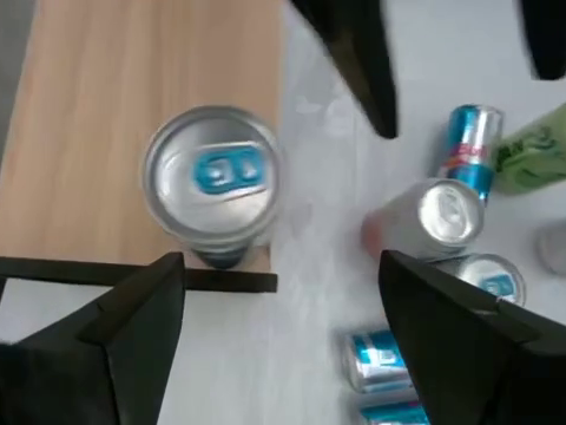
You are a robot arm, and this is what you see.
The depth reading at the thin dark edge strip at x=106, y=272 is 21.6 cm.
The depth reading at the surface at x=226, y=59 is 28.9 cm.
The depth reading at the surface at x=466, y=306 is 8.0 cm.
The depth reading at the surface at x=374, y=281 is 41.4 cm.
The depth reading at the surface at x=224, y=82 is 28.5 cm.
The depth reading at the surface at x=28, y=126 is 26.1 cm.
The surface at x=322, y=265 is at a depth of 41.3 cm.
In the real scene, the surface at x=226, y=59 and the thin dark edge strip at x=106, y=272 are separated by 18.0 cm, point to point.
